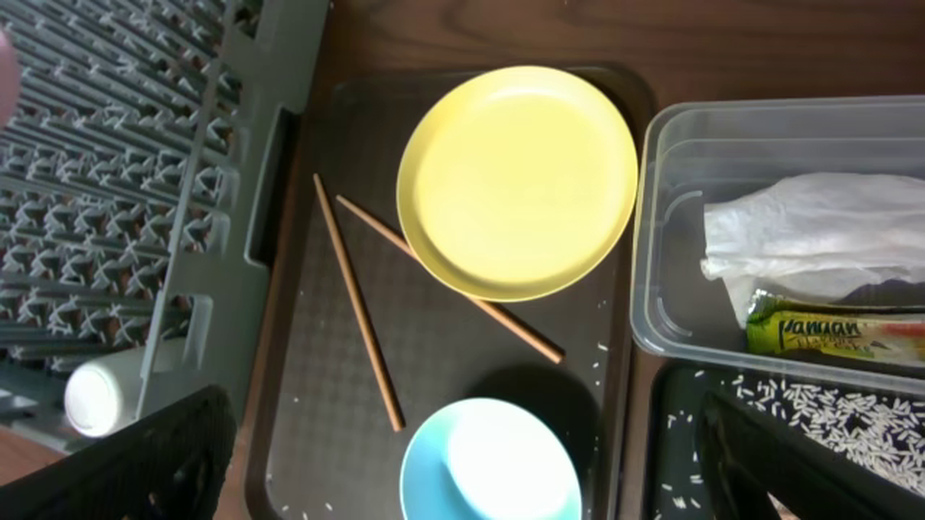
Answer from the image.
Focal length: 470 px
Measured only along the gripper's pointing direction, how far away from the fingertips is the wooden chopstick near (493,311), in inches? -> 9.4 inches
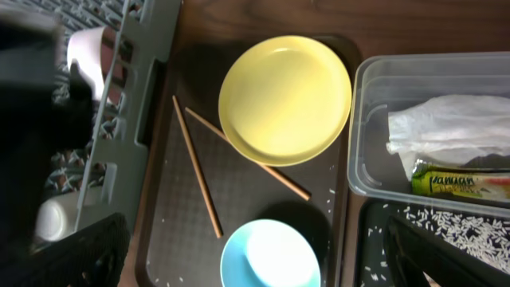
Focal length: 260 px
Measured only along the gripper's pointing direction, how far away from the fingertips is the wooden chopstick near (208,199), in inches? -> 9.5 inches
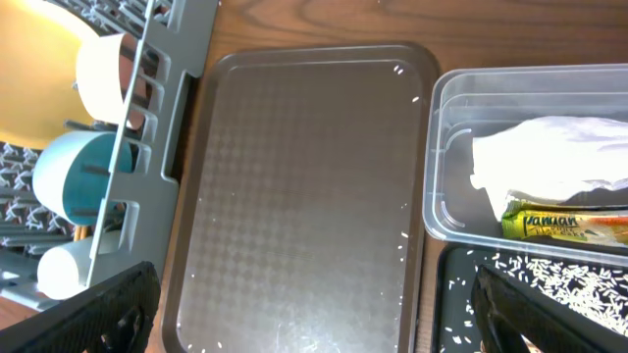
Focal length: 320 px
Measured only along the gripper's pointing direction, how far away from the fingertips is the white napkin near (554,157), in inches? -> 7.3 inches
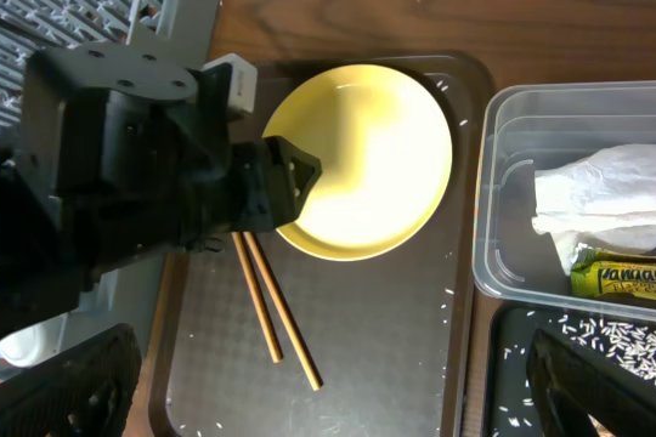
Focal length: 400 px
Measured only along the gripper's pointing direction, how far away from the fingertips is the wooden chopstick near (265,322), in inches? -> 9.0 inches
